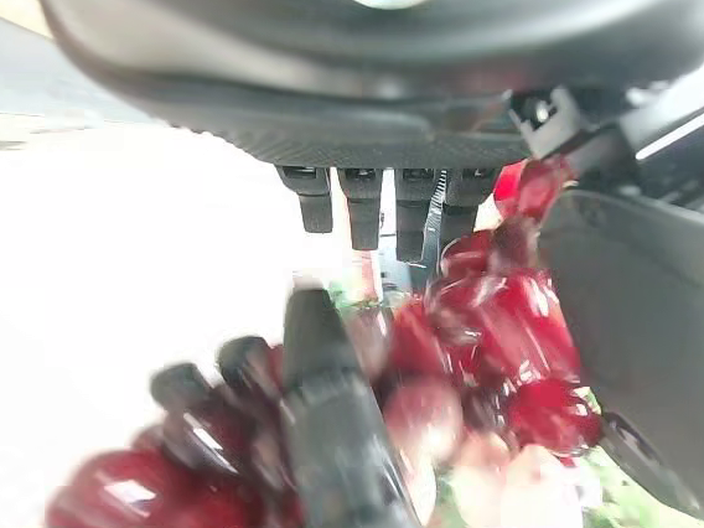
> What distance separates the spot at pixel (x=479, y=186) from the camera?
Around 121 millimeters.
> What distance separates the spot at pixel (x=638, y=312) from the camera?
Around 65 millimeters.
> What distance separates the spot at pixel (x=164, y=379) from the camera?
Around 111 millimeters.
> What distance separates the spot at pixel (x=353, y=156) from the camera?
Around 86 millimeters.
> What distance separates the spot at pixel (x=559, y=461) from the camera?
Around 103 millimeters.
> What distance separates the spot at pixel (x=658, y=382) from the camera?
Around 66 millimeters.
